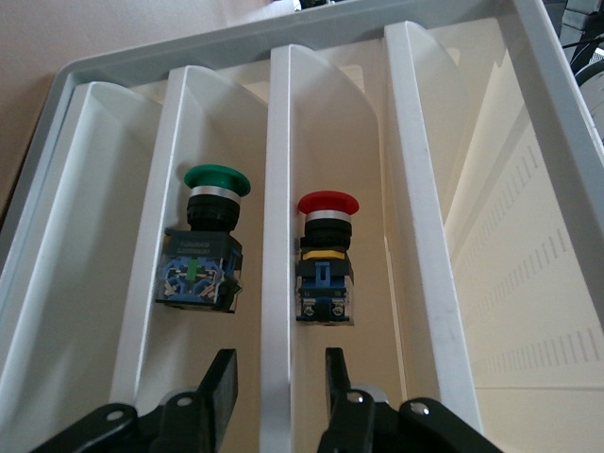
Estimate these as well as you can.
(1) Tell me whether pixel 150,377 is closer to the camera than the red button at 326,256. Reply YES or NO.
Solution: YES
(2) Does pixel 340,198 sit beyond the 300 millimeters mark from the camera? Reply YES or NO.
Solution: NO
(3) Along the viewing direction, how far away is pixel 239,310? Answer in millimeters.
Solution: 226
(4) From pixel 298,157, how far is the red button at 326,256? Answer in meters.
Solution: 0.065
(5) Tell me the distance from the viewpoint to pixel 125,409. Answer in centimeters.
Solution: 11.0
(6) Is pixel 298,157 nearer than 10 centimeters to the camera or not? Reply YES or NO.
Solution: NO
